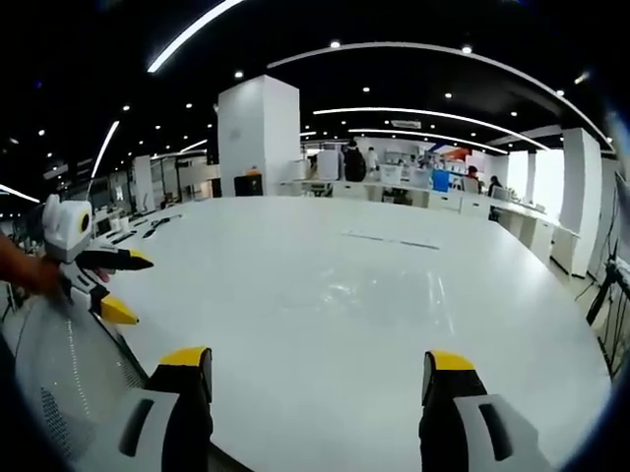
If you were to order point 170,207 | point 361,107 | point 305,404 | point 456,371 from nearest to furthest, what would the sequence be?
point 456,371
point 305,404
point 170,207
point 361,107

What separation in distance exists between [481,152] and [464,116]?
195.3cm

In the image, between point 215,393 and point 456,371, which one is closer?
point 456,371

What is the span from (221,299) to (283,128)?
3.01 metres

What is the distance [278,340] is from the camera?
0.25 meters

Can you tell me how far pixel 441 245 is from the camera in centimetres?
53.7

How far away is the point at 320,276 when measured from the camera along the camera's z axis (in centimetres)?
39.8

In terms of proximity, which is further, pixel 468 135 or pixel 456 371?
pixel 468 135

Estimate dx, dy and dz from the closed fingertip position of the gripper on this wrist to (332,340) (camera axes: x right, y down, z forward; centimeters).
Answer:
(1.0, 5.6, 11.9)

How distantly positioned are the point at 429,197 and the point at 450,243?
1824mm

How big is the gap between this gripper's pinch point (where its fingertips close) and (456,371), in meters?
0.08

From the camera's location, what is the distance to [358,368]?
8.04 inches

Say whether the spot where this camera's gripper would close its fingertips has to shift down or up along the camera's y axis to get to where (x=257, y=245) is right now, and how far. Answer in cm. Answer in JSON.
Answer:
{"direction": "up", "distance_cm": 7.6}

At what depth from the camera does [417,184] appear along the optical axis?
2.23 meters

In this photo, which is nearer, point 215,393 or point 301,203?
point 215,393

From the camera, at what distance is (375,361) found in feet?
0.69

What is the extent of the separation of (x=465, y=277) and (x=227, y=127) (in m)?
3.28

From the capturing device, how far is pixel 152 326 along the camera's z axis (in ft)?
0.79

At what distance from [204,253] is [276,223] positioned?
12.13 inches

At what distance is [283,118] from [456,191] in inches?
104.74

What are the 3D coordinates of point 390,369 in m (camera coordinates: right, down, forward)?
(0.084, 0.131, 0.197)

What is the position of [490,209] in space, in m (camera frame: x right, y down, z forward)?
(2.106, -0.522, 1.805)

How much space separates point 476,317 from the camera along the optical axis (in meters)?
0.25

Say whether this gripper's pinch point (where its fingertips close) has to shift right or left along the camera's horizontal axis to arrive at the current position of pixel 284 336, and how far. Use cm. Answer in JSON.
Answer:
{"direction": "left", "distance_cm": 5.1}

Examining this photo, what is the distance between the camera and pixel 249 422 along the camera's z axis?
139 millimetres

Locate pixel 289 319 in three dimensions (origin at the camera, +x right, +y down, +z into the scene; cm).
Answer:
(-3.7, 9.5, 28.7)

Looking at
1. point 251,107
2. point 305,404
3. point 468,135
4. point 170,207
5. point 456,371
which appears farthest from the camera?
point 468,135
